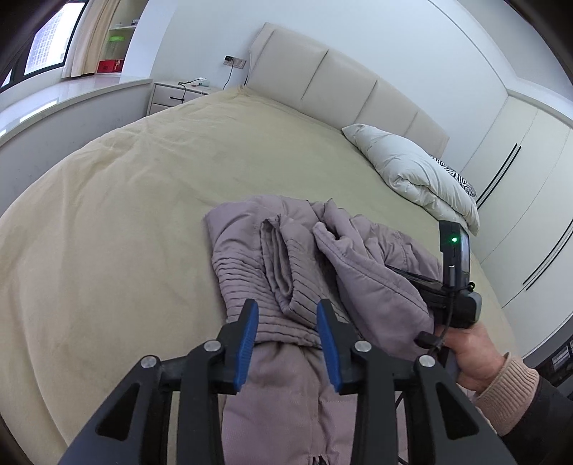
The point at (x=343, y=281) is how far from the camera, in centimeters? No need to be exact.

20 cm

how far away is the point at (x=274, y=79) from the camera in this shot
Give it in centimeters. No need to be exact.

140 cm

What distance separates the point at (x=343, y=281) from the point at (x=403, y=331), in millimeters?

83 mm

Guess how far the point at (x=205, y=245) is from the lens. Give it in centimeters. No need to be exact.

25 cm

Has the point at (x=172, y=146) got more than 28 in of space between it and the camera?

no

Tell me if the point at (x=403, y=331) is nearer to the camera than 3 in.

no

